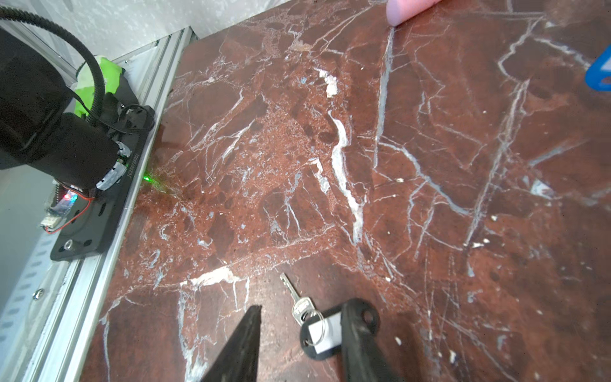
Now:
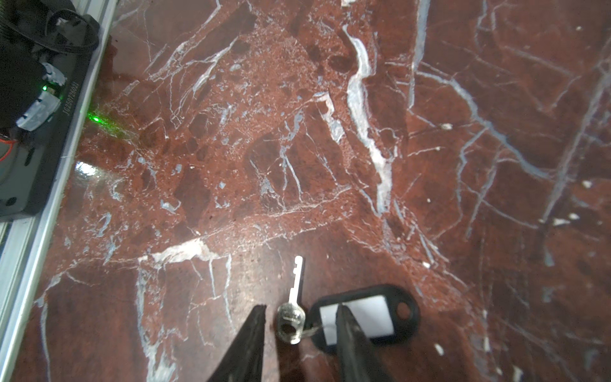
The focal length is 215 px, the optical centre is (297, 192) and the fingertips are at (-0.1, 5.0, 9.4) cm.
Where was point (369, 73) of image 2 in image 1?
[346, 143]
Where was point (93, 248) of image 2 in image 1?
[146, 276]
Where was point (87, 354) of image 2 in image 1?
[139, 360]
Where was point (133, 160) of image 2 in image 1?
[177, 210]
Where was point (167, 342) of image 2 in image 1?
[201, 346]
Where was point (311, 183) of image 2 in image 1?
[306, 223]
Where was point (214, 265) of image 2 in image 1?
[237, 285]
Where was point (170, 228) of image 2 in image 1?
[204, 259]
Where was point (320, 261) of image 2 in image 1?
[313, 279]
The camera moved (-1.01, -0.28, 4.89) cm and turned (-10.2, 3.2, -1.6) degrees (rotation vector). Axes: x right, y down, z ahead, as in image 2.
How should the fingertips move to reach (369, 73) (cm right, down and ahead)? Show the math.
Match in image 1: (346, 143)
Lens distortion: small
With the camera's turn undone = (346, 143) rotated by (10.2, -3.2, 1.6) degrees = (338, 103)
Disparity in x = 338 − 369 = -31 px
Pixels from centre = 338 − 297 = 41 px
Depth = (focal length × move right − pixels from centre × move ahead) / disparity = (215 × (-1.01) − 41 × 4.89) / (-31) = (-217.15 − 200.49) / (-31) = -417.64 / (-31) = 13.5 cm
Right of the camera ≈ 4.5 cm
Down from the camera ≈ -7.0 cm
From the fingertips = (right, down, depth) − fingertips = (4.5, -7.0, 13.5) − (-0.1, 5.0, 9.4) = (4.6, -12.0, 4.1) cm
Between the fingers? no
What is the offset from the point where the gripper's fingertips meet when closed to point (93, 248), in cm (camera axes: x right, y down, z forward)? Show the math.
Match in image 1: (146, 276)
Lens distortion: small
With the camera's turn undone = (146, 276) rotated by (10.2, -3.2, 1.6) degrees = (134, 233)
Disparity in x = 134 − 93 = 41 px
Pixels from centre = 134 − 297 = -163 px
Depth = (focal length × move right − pixels from centre × move ahead) / disparity = (215 × (-1.01) − (-163) × 4.89) / 41 = (-217.15 − (-797.07)) / 41 = 579.92 / 41 = 14.1 cm
Right of the camera ≈ -13.4 cm
Down from the camera ≈ 3.4 cm
From the fingertips = (right, down, depth) − fingertips = (-13.4, 3.4, 14.1) − (-0.1, 5.0, 9.4) = (-13.3, -1.6, 4.7) cm
Between the fingers? no
